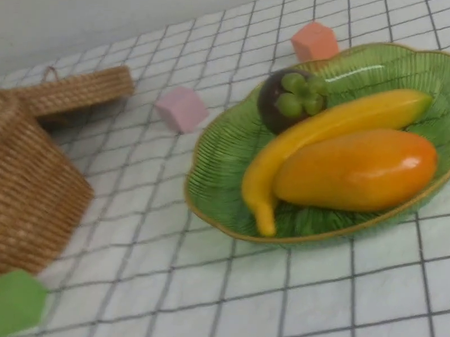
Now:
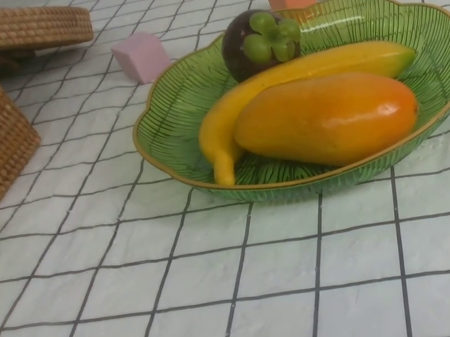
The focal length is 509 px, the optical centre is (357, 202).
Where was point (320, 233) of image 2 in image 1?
[354, 274]
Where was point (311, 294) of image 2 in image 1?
[348, 331]
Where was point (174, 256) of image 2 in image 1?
[223, 300]
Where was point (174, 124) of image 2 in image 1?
[216, 176]
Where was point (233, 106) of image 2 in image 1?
[269, 160]
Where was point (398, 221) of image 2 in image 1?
[423, 261]
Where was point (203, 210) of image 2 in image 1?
[248, 255]
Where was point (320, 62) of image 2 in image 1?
[344, 112]
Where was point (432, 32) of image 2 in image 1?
[448, 74]
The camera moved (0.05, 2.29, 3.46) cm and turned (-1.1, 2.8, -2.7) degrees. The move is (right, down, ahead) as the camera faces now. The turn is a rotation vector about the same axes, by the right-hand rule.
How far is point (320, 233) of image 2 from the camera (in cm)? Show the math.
Same point in image 1: (354, 274)
Lens distortion: small
Without the rotation = (354, 274) rotated by (1.1, -2.8, 2.7) degrees = (326, 263)
Disparity in y = 263 - 233 = 30 px
Pixels from centre = 263 - 202 = 61 px
Depth = (focal length · move down - pixels from centre · move ahead) / disparity = (509 · 2.29 - 61 · 3.46) / 30 = (1165.61 - 211.06) / 30 = 954.55 / 30 = 31.8 cm
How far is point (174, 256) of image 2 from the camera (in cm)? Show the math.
Same point in image 1: (223, 300)
Lens distortion: small
Without the rotation = (223, 300) rotated by (1.1, -2.8, 2.7) degrees = (192, 284)
Disparity in y = 284 - 256 = 28 px
Pixels from centre = 284 - 202 = 82 px
Depth = (focal length · move down - pixels from centre · move ahead) / disparity = (509 · 2.29 - 82 · 3.46) / 28 = (1165.61 - 283.72) / 28 = 881.89 / 28 = 31.5 cm
